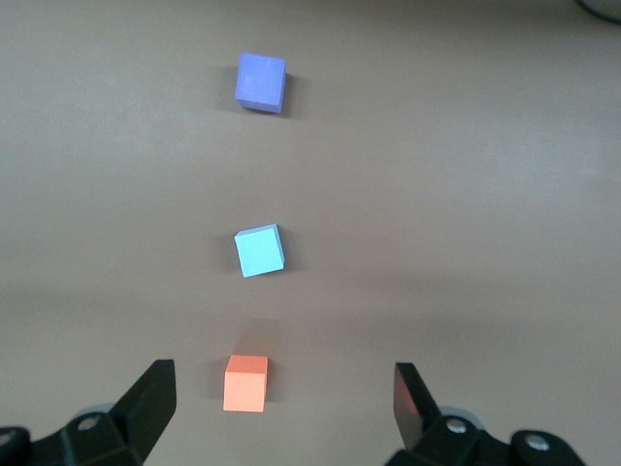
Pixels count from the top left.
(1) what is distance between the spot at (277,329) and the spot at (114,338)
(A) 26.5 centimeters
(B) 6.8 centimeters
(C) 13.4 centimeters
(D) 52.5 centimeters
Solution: (A) 26.5 centimeters
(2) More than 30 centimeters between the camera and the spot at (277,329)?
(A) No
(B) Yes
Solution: (B) Yes
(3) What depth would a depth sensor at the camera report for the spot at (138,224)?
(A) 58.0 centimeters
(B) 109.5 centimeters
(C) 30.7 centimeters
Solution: (A) 58.0 centimeters
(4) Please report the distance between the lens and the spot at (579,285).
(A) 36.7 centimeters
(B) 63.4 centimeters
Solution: (B) 63.4 centimeters
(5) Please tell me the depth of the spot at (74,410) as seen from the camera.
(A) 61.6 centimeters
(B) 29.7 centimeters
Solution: (A) 61.6 centimeters
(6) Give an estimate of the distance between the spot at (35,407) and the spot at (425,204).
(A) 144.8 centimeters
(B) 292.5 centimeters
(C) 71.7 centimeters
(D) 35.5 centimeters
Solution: (C) 71.7 centimeters
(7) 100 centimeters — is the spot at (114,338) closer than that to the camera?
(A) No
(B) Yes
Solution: (B) Yes
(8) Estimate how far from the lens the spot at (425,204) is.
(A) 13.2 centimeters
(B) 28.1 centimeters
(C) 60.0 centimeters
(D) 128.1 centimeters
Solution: (C) 60.0 centimeters
